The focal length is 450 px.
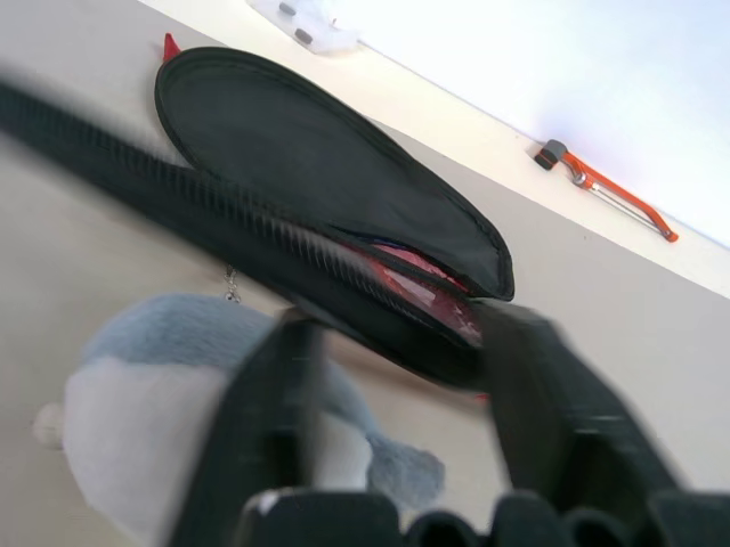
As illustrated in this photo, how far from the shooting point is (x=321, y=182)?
0.316 meters

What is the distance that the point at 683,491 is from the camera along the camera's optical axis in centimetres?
6.7

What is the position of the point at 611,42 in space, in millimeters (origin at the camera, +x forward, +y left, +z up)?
(594, -330, 312)

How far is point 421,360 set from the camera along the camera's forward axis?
98 mm

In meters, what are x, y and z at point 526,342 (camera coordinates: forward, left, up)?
(0.080, -0.029, -0.012)

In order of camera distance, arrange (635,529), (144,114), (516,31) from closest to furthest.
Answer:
(635,529)
(144,114)
(516,31)

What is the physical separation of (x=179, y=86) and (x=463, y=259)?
0.769 feet

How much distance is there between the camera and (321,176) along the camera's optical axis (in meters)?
0.320

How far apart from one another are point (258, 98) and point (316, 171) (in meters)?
0.075

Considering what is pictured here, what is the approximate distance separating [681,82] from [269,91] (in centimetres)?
60.4

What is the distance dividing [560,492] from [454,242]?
28.6cm

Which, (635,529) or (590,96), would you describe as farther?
(590,96)

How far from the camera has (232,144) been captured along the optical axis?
0.954 feet

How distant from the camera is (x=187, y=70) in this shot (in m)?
0.309

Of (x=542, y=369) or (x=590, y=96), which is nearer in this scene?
(x=542, y=369)

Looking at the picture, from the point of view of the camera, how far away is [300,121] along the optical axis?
0.347m

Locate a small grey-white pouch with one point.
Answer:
(171, 399)

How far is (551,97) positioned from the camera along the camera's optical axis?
0.643 metres
